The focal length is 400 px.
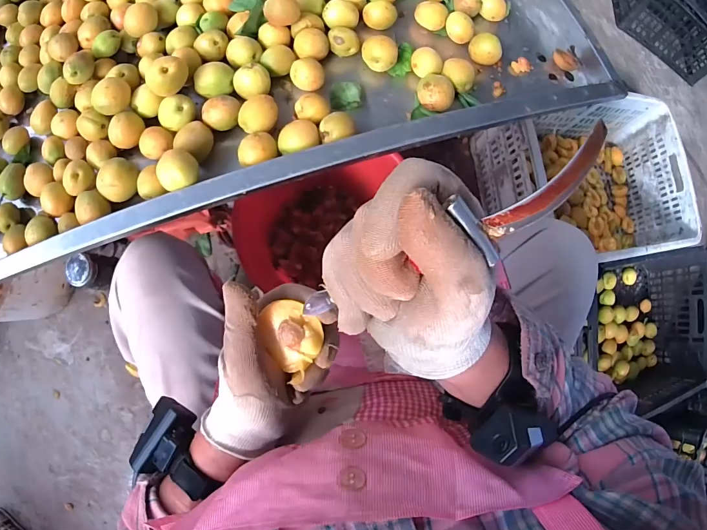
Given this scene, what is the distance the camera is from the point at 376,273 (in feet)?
0.596

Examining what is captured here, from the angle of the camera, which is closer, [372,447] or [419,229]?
[419,229]

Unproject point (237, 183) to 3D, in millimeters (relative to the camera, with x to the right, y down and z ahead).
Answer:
(-118, -83, 387)

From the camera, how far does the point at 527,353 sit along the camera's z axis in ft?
0.725

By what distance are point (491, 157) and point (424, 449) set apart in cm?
75.3

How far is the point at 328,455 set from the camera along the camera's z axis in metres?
0.219

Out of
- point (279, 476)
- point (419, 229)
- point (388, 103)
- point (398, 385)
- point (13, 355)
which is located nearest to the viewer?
point (419, 229)

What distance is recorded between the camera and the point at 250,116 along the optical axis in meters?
0.415

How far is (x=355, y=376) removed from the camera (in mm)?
368

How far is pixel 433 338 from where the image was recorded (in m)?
0.180

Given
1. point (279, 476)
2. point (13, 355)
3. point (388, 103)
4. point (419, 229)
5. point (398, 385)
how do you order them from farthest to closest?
point (13, 355)
point (388, 103)
point (398, 385)
point (279, 476)
point (419, 229)

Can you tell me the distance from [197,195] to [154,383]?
0.702 ft

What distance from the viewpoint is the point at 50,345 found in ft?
2.441

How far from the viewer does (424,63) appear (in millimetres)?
457

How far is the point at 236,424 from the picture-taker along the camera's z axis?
250 mm

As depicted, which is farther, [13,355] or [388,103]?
[13,355]

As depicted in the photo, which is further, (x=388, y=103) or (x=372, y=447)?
(x=388, y=103)

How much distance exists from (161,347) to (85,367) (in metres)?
0.582

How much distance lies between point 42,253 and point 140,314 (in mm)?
150

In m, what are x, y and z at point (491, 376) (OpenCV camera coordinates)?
(0.086, 0.067, 0.225)

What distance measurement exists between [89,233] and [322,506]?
36.6 centimetres

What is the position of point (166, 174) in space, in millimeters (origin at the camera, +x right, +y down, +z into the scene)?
(-196, -95, 379)

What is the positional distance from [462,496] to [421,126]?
0.367 m
